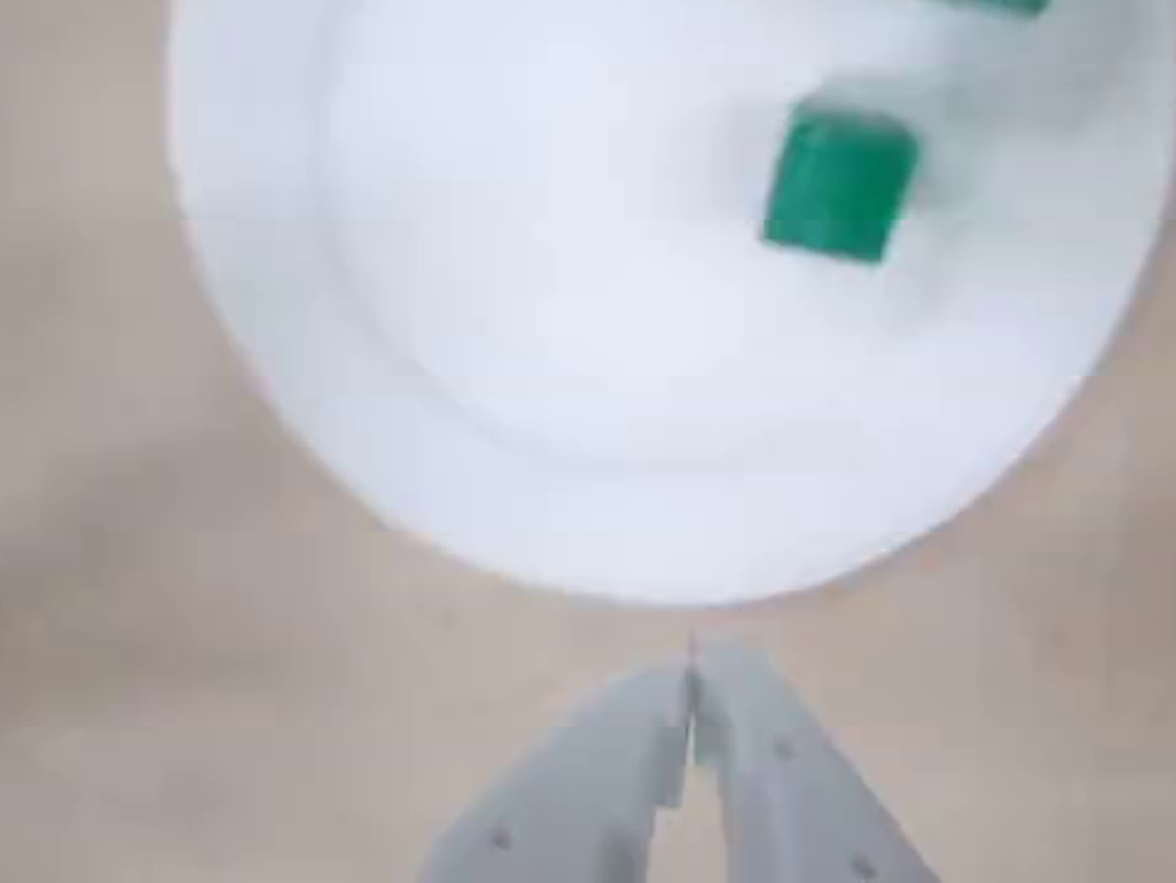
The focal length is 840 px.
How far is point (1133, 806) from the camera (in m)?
0.20
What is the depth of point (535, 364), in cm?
18.7
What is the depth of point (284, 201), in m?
0.19
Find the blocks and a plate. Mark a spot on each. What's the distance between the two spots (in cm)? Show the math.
Blocks: pixel (838, 186), depth ≈ 14.9 cm
Plate: pixel (501, 198), depth ≈ 17.6 cm
Offset across the image ≈ 5.8 cm
Depth offset = 17.6 - 14.9 = 2.7 cm
Total distance = √(offset across the image² + depth offset²) = √(5.8² + 2.7²) = 6.4 cm
